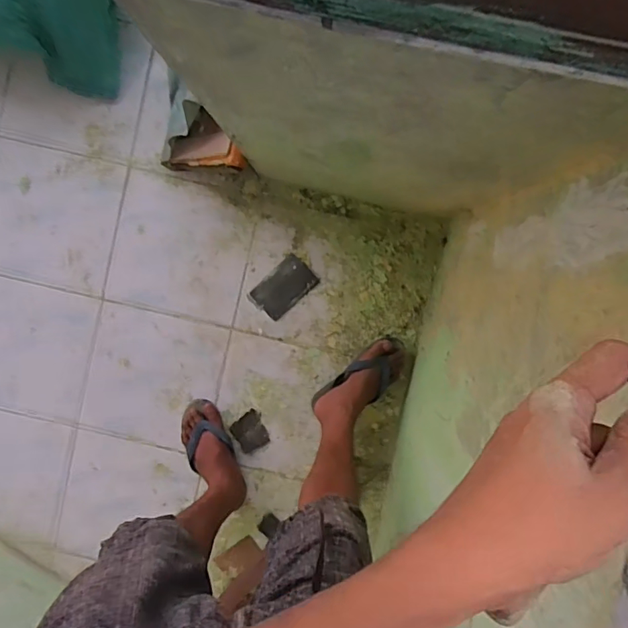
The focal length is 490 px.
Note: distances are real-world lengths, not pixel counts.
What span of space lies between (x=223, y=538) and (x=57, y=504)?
388 millimetres

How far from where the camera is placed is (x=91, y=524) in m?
1.106

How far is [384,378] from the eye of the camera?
105.4 cm

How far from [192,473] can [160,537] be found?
0.494m

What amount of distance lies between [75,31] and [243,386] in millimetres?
759

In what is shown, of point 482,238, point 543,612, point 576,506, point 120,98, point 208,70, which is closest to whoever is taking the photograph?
point 576,506

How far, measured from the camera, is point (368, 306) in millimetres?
1093

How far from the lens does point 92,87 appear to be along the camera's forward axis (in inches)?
40.20

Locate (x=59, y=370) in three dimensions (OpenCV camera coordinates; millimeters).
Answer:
(-566, 124, 1092)

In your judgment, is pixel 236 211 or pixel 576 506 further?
pixel 236 211

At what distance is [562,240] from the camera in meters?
0.528

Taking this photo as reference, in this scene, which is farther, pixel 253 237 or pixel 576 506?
pixel 253 237

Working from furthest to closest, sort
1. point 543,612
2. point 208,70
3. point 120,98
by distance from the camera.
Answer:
point 120,98 > point 208,70 > point 543,612

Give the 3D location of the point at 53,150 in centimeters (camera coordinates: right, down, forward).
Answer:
(-54.9, -34.4, 103.5)

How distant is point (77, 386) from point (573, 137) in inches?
41.57

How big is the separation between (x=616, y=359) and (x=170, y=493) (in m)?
1.086

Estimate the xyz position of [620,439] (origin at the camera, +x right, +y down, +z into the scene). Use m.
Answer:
(0.137, 0.056, 0.220)

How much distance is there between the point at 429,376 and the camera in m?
0.945

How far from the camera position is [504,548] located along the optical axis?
197 millimetres

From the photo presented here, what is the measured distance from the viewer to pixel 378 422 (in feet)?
3.660

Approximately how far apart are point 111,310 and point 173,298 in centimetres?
14.0

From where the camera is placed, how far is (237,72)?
1.497ft

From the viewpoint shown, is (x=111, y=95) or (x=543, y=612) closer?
(x=543, y=612)
